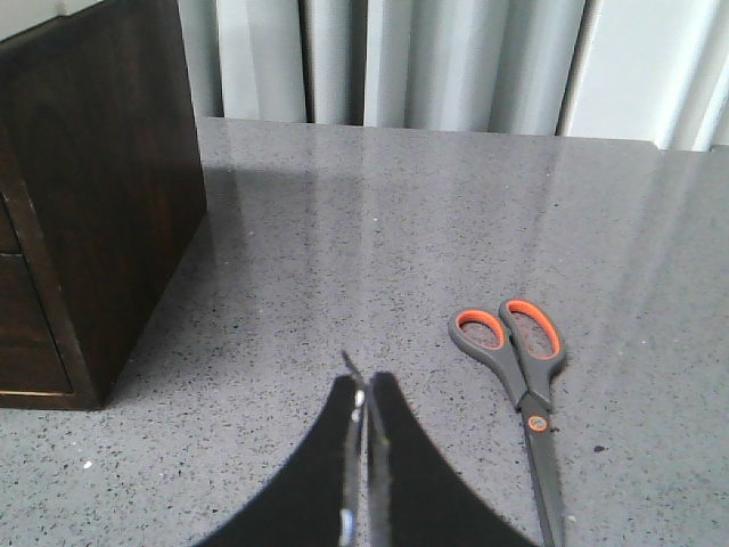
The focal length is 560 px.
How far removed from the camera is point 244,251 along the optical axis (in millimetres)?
488

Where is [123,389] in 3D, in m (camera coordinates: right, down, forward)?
(-0.155, 0.081, 0.356)

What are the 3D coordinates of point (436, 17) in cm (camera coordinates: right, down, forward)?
(8.2, -29.2, 67.3)

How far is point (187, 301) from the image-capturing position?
429mm

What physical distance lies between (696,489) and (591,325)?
138 millimetres

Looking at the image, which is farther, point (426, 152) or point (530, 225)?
point (426, 152)

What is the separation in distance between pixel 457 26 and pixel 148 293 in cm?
48.2

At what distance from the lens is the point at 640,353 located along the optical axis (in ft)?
1.31

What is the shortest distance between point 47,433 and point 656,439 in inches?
14.18

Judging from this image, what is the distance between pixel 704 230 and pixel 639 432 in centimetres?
29.2

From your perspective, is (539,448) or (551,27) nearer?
(539,448)

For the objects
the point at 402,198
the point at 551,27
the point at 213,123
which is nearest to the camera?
the point at 402,198

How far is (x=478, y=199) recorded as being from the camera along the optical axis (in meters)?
0.58

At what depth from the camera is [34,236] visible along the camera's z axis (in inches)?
10.54

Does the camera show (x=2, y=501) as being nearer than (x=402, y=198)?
Yes

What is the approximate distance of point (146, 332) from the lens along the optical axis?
0.40m

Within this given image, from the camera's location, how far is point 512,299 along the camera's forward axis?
431 mm

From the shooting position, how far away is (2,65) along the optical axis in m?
0.23

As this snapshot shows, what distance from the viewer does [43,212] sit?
0.27m

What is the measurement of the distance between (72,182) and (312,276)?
0.21 metres

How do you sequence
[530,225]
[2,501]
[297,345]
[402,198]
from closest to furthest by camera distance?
[2,501] → [297,345] → [530,225] → [402,198]

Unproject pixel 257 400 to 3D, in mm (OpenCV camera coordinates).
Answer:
(-70, 88, 353)

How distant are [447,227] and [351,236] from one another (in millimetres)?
94
